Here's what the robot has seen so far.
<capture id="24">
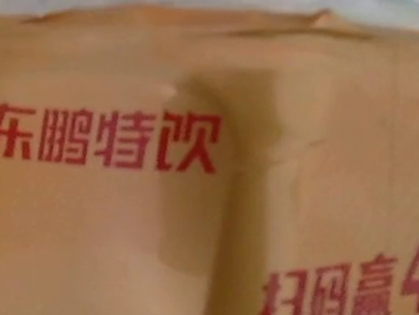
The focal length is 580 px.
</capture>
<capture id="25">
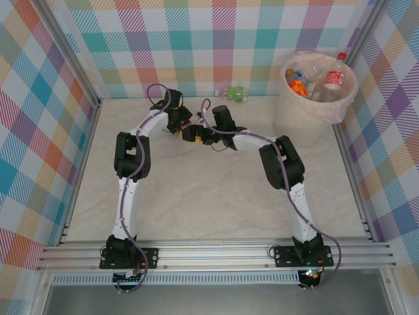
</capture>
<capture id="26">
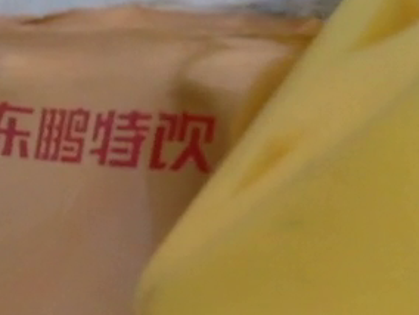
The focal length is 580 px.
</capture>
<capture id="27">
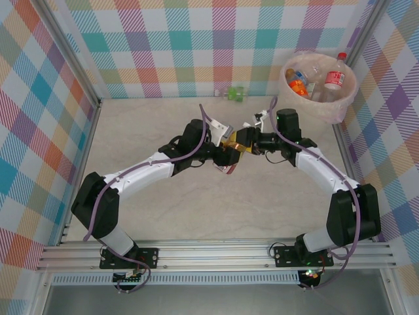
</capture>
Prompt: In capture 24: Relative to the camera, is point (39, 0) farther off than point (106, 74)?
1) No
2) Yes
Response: 2

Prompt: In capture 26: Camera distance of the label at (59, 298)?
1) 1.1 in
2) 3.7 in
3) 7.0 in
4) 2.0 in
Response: 4

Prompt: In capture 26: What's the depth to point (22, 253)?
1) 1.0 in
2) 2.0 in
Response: 2

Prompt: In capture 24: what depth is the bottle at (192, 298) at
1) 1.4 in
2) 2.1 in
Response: 2

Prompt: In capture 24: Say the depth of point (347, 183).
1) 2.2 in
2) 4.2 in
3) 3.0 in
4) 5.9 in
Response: 1

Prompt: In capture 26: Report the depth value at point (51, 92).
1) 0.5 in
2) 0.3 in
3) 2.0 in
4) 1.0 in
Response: 3

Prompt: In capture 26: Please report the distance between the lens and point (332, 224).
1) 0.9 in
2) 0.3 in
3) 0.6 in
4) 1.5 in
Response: 4

